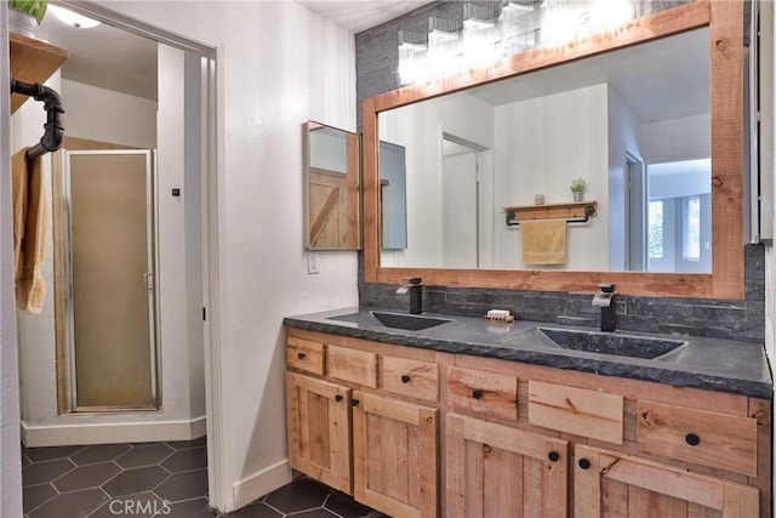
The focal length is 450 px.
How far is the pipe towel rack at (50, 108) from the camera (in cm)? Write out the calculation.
Edges: (14, 78), (33, 160)
Real size ≈ 16.3 cm
Size in the image = √((33 − 14)² + (160 − 78)²) = 84 px
Depth = focal length × real size / size in the image = 450 × 16.3 / 84 = 87.3 cm
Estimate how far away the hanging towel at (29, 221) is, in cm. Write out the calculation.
Edges: (27, 147), (32, 313)
Real size ≈ 35.0 cm
Size in the image = √((32 − 27)² + (313 − 147)²) = 166 px
Depth = focal length × real size / size in the image = 450 × 35.0 / 166 = 94.9 cm
